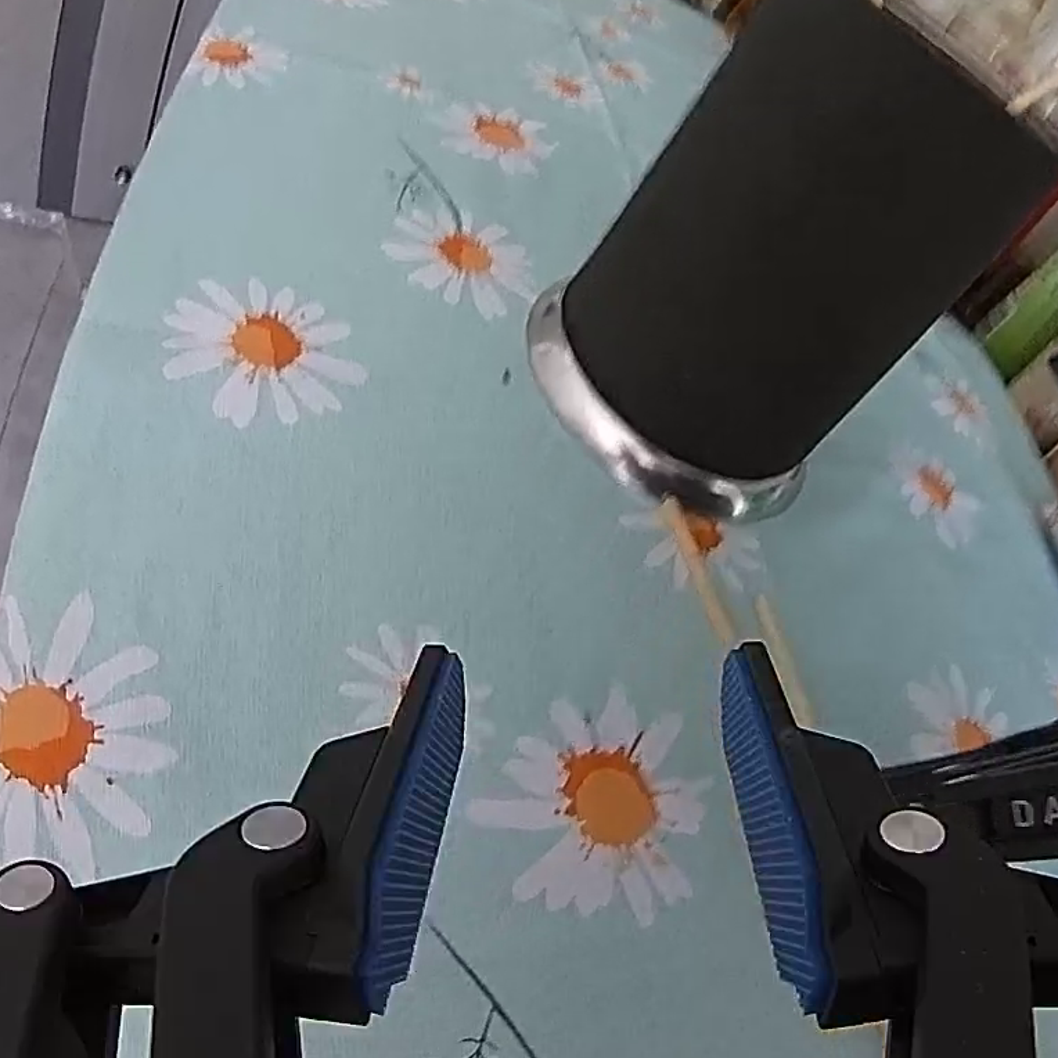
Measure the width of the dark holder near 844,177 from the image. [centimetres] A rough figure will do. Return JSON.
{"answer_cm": 10}
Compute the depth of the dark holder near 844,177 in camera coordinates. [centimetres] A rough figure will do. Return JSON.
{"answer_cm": 21}
